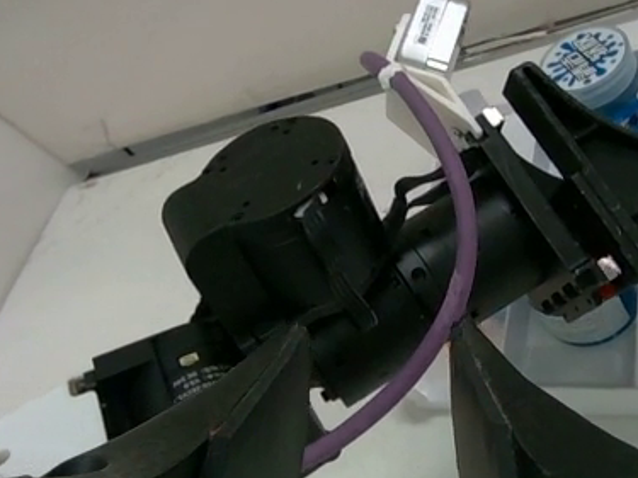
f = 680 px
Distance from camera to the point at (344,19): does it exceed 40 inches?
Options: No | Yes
No
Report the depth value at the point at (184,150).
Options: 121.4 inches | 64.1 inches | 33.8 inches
33.8 inches
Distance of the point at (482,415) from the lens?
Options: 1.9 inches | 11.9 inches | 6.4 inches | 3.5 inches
3.5 inches
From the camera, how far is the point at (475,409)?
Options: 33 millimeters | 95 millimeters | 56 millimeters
95 millimeters
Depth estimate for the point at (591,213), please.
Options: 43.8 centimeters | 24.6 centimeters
24.6 centimeters
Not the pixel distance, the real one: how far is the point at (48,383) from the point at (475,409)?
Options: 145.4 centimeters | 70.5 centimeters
70.5 centimeters
